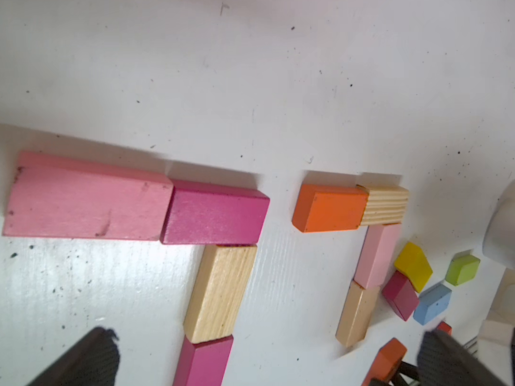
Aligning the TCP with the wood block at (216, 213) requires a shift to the left.
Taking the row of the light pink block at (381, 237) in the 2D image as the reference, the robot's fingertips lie below it.
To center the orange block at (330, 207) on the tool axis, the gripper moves 0.043 m right and 0.040 m down.
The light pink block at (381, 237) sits 0.209 m from the gripper's fingertips.
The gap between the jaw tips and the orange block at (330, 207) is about 0.140 m.
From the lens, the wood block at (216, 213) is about 0.171 m away.
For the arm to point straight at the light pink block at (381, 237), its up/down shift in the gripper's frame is 0.092 m down.
